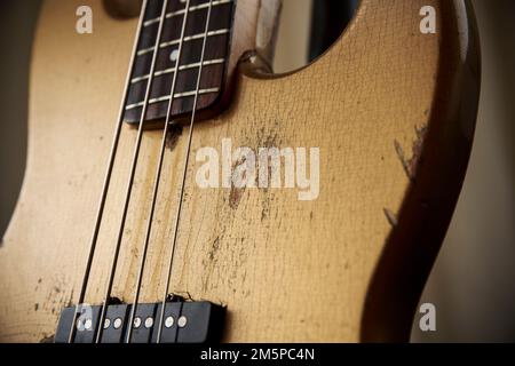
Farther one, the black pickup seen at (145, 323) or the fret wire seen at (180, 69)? Ranking the black pickup seen at (145, 323) and the fret wire seen at (180, 69) by depth, the farther comes out as the fret wire.
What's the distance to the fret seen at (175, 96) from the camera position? Seen from the camera, the fret seen at (175, 96) lies at a depth of 21.1 in.
